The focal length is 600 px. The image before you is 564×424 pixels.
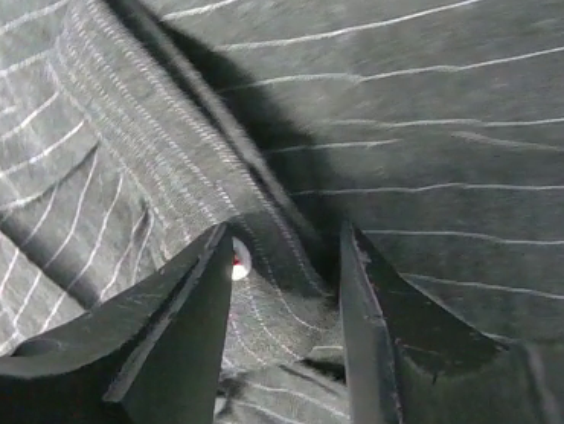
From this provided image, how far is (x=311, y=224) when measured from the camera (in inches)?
5.84

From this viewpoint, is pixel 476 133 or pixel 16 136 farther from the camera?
pixel 16 136

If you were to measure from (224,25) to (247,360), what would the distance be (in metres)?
0.094

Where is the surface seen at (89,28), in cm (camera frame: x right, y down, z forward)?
(-4.6, -4.4, 14.3)

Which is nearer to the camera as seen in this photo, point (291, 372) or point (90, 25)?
point (90, 25)

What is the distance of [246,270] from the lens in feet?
0.506

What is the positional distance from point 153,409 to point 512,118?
0.078 m

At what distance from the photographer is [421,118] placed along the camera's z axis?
119 millimetres

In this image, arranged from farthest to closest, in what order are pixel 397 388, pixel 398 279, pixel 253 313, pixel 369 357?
pixel 253 313 > pixel 398 279 > pixel 369 357 > pixel 397 388

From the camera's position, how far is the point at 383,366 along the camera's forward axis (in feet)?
0.239

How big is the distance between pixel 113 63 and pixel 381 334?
9.7cm

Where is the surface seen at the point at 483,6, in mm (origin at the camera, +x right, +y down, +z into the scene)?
(35, -36, 100)

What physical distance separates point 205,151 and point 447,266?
0.061 metres

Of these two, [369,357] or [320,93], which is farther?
[320,93]

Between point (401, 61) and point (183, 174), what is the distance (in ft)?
0.210

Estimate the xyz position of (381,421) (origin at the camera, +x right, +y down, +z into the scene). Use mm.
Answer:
(12, 25, 73)

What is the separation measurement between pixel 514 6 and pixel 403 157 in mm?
40

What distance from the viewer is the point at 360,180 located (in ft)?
0.449

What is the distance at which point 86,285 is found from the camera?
0.221 m

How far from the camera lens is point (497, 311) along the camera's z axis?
0.131 m

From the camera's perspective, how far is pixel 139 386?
2.96 inches

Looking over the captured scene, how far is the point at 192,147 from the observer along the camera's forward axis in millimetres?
143

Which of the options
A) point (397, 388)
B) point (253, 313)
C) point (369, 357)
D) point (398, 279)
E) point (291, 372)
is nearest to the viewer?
point (397, 388)
